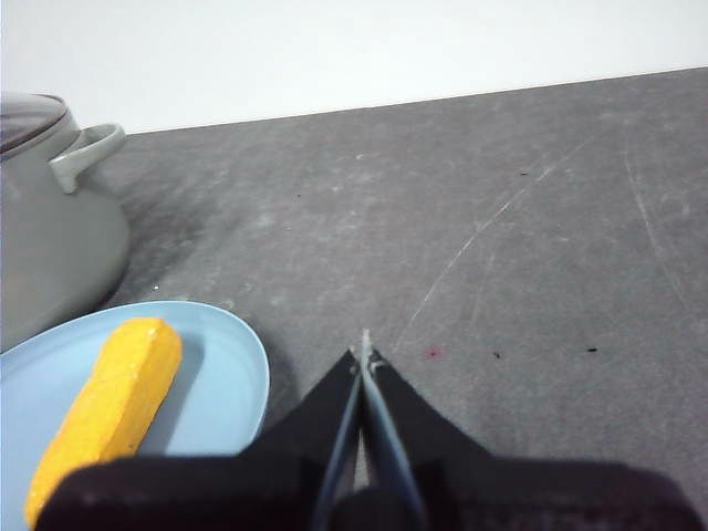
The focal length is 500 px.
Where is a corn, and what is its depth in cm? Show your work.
Pixel: (112, 404)
Edges: (70, 408), (139, 446)
Span in pixels = sqrt((139 - 70)^2 + (446 - 408)^2) = 79 px
True span: about 4.0 cm
Depth = focal length * true span / span in pixels = 500 * 4.0 / 79 = 25.3 cm
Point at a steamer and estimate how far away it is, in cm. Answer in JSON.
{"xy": [50, 245], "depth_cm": 32.6}
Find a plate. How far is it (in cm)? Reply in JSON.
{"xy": [227, 377], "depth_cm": 29.9}
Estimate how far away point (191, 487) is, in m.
0.05
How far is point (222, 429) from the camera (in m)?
0.27
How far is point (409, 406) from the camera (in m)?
0.10
